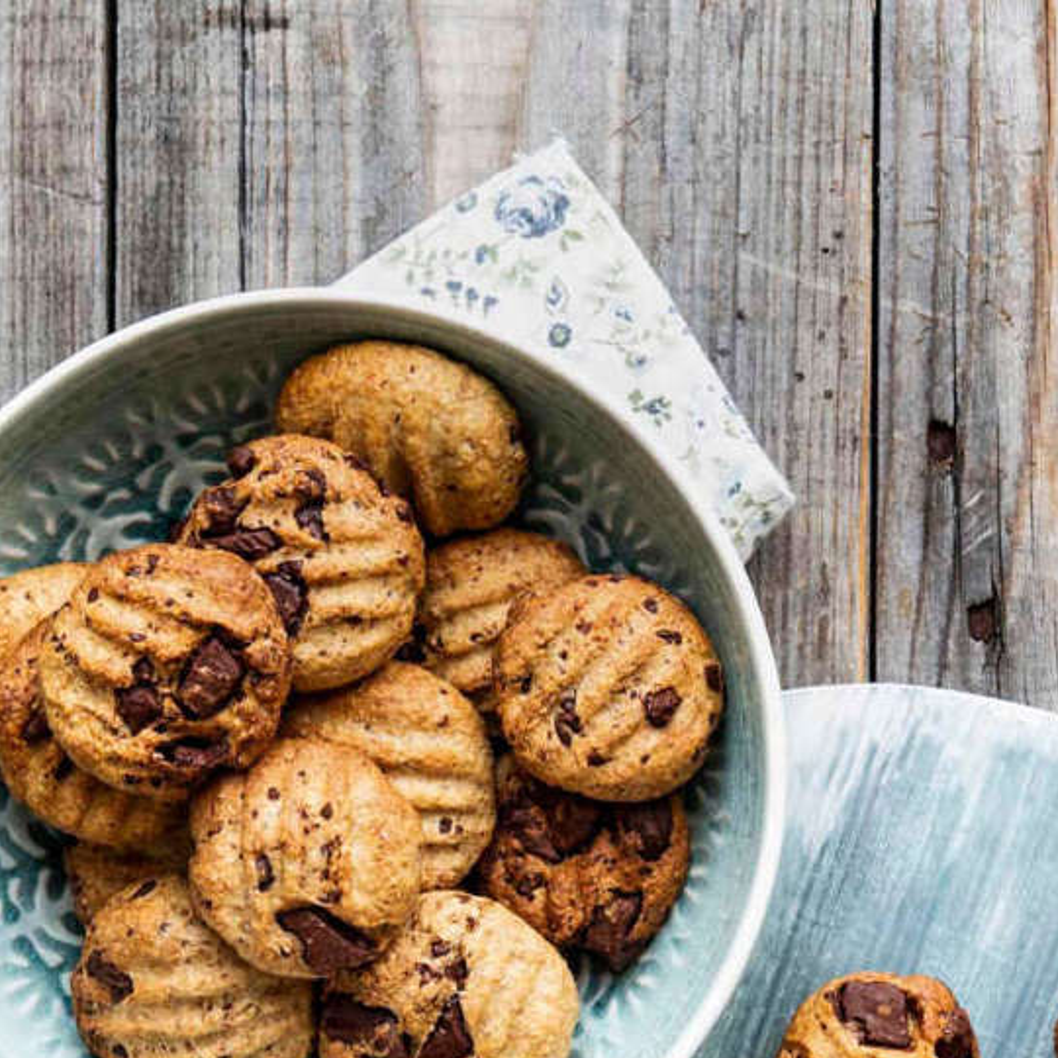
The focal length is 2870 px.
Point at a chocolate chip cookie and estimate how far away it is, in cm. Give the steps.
Location: (165, 669)
Endpoints: (85, 769), (247, 565)
Size in the image = √((247 − 85)² + (769 − 565)²) = 260 px
Actual size ≈ 5.4 cm
Distance = focal length × actual size ÷ size in the image = 2870 × 5.4 ÷ 260 = 59.6 cm
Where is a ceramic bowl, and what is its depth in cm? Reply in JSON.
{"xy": [12, 882], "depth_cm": 64.7}
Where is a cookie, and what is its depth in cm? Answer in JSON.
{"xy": [449, 1023], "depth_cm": 61.8}
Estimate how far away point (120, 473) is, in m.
0.65
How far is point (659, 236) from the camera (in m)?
0.72
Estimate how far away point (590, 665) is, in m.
0.62
